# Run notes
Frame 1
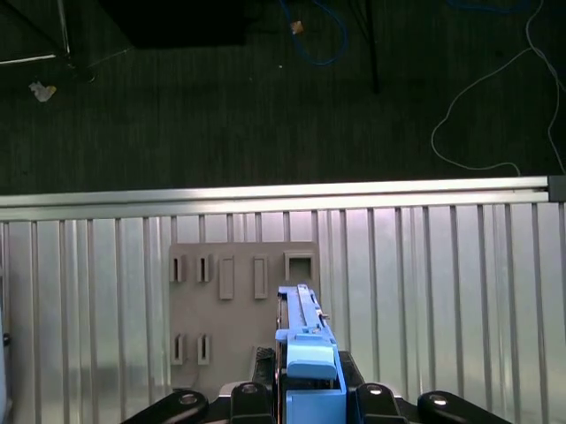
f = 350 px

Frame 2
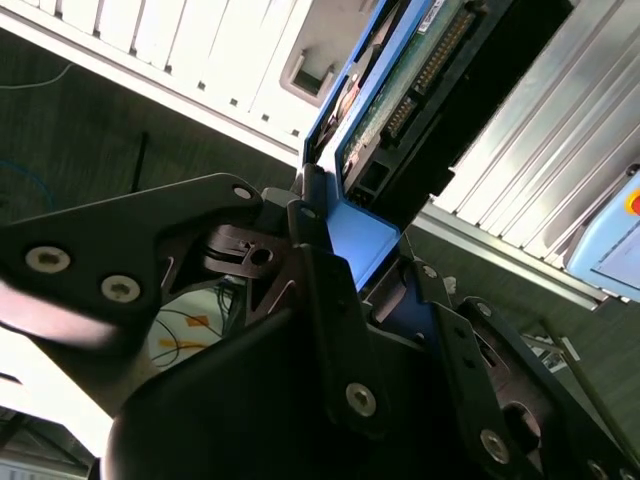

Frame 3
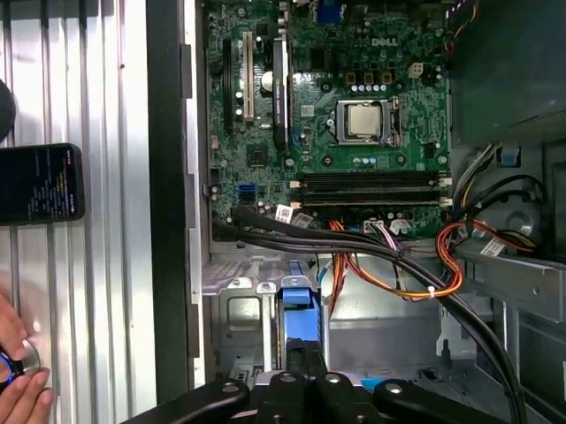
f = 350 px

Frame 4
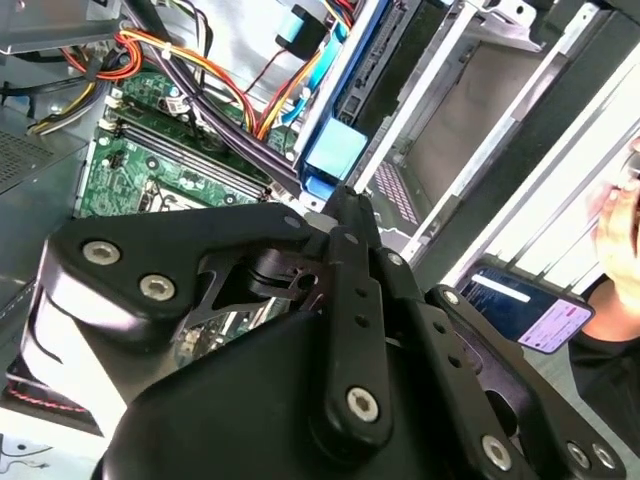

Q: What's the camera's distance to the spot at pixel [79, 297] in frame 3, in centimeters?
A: 36.9 centimeters
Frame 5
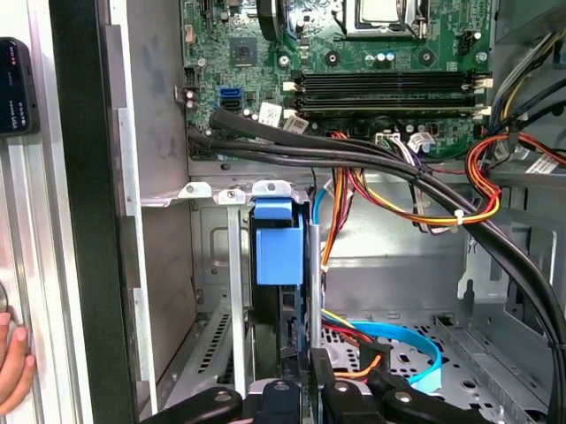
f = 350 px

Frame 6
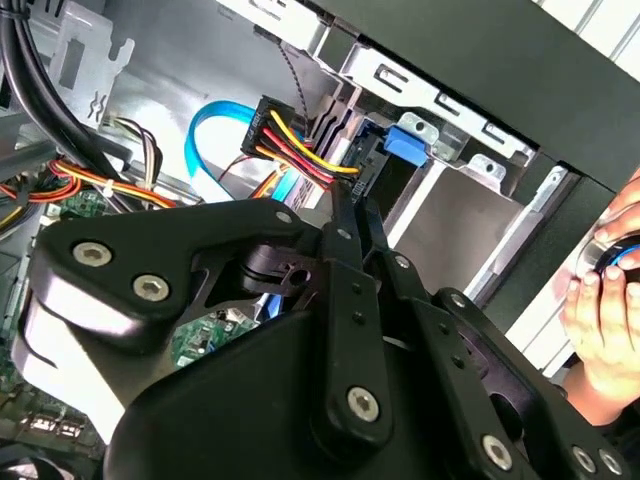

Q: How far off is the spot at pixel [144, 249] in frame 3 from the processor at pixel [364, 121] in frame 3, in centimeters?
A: 26.4 centimeters
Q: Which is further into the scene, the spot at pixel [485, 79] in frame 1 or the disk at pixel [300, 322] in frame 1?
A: the spot at pixel [485, 79] in frame 1
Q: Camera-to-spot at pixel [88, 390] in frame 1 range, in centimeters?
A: 48.6 centimeters
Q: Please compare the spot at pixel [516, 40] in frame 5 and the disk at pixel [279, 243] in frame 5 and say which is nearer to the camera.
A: the disk at pixel [279, 243] in frame 5
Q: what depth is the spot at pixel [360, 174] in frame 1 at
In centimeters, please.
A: 131.1 centimeters
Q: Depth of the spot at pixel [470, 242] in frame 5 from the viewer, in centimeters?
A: 25.5 centimeters
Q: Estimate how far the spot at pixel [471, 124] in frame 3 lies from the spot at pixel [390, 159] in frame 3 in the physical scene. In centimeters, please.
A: 8.1 centimeters
